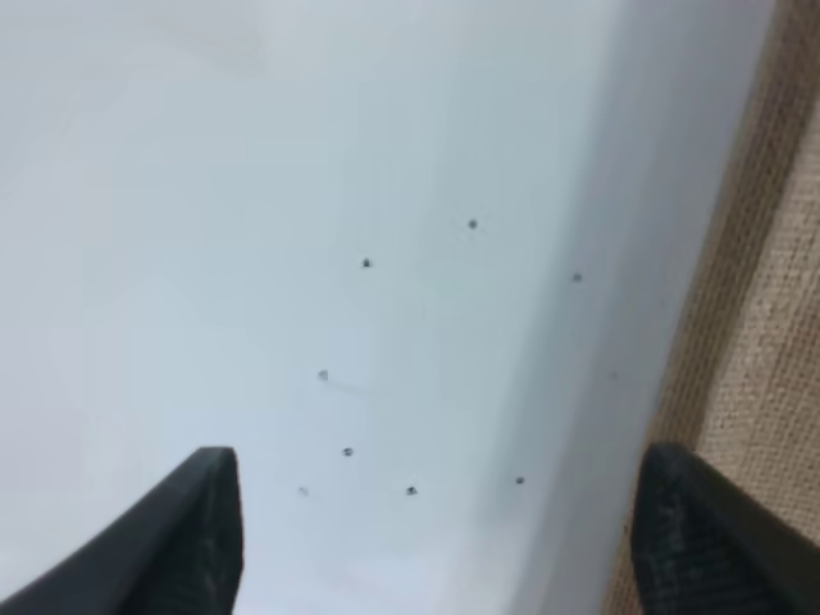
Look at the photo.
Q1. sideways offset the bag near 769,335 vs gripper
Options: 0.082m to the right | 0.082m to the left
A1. 0.082m to the right

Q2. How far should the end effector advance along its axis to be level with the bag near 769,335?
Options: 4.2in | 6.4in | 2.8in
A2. 2.8in

